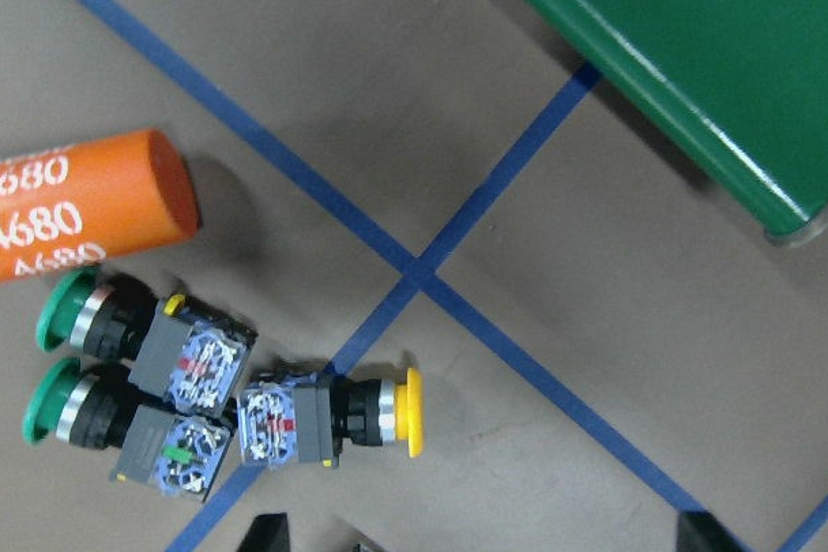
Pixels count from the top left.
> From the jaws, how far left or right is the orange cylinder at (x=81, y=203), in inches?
left by 6 in
